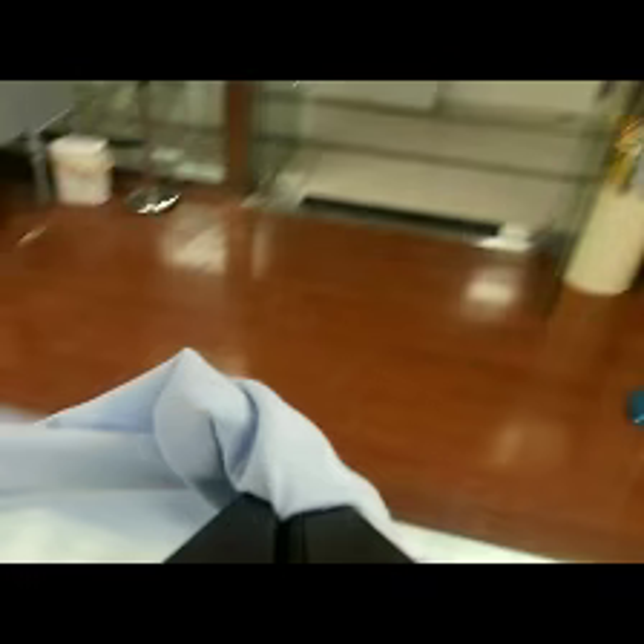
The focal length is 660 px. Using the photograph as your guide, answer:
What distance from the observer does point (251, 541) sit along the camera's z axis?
140 millimetres

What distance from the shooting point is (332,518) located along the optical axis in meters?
0.154
